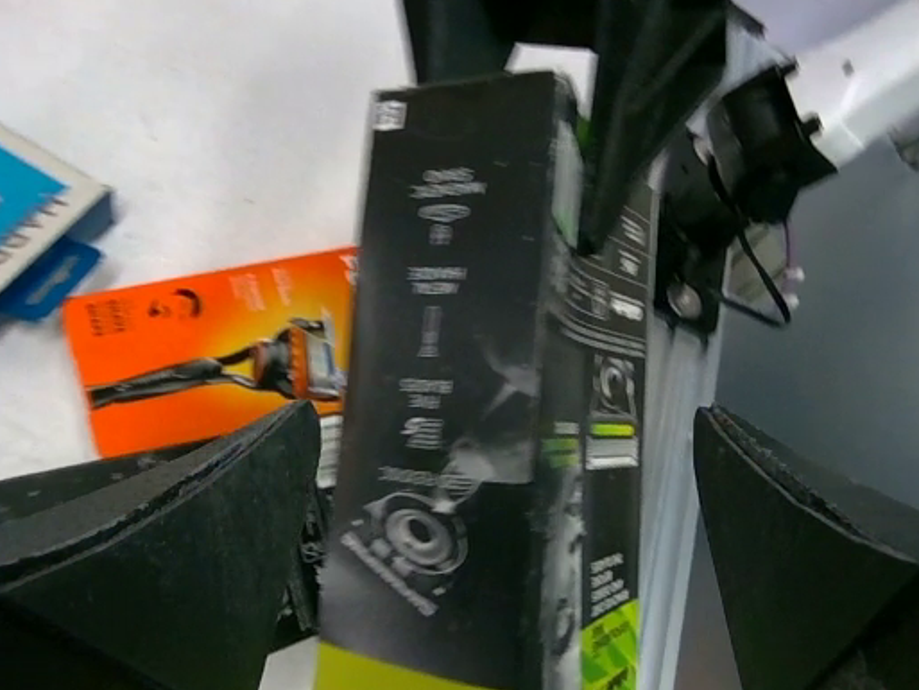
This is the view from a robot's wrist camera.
Is the orange pack closer to the image's left edge than to its right edge?

yes

Which side edge, right or left, would the orange pack leave the frame through if it took the shortest horizontal path out?

left

